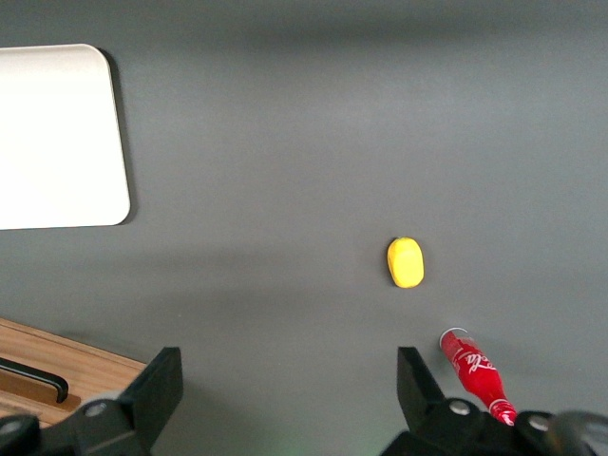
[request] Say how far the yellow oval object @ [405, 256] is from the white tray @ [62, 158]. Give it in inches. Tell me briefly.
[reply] About 21.5 in apart.
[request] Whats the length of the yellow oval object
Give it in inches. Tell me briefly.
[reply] Around 3.0 in long.
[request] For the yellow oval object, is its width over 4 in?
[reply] no
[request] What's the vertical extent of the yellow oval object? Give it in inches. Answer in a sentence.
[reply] Its top is 1.8 in up.
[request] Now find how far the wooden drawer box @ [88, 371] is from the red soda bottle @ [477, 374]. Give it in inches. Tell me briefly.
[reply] approx 23.2 in
